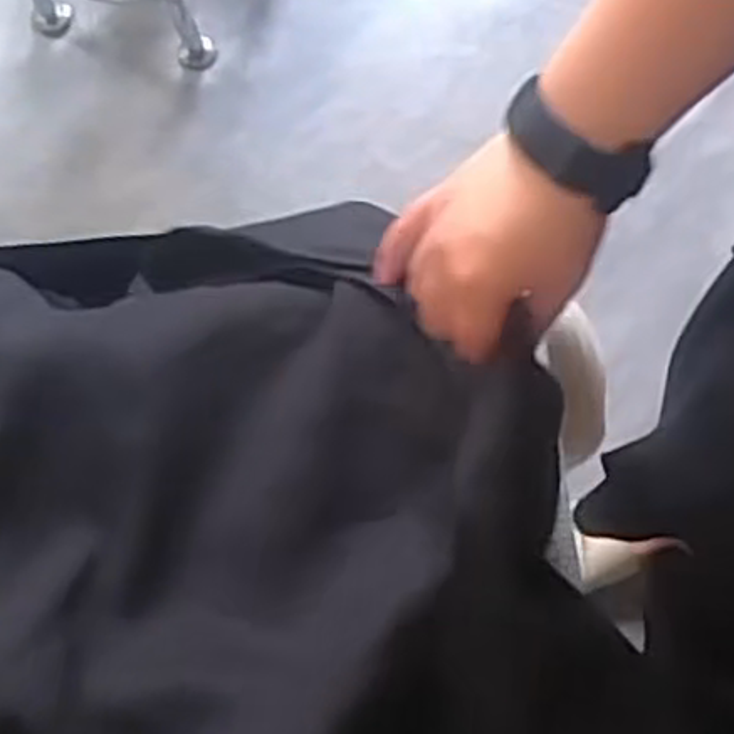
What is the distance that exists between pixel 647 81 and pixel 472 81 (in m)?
1.107

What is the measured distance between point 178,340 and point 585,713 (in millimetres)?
270

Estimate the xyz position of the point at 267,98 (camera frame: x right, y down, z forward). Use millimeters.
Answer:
(-128, -356, 1531)

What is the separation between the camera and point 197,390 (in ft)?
1.996

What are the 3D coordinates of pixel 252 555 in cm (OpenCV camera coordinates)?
(-5.0, 8.5, 57.6)

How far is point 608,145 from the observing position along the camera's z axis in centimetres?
46.2

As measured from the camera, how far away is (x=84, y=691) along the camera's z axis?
1.807 ft

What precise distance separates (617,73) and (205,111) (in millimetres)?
1163

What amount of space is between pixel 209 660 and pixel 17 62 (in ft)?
4.064

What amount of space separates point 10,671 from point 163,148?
1056mm

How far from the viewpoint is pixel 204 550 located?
57.9cm

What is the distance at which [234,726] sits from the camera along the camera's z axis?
544 millimetres

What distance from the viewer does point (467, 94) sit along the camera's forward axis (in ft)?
4.945

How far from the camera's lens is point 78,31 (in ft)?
5.130

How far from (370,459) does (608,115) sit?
0.216 meters

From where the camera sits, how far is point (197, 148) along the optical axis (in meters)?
1.513

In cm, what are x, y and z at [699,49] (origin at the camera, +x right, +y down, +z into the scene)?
(12.8, -12.2, 42.3)

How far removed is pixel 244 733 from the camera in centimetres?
54.3
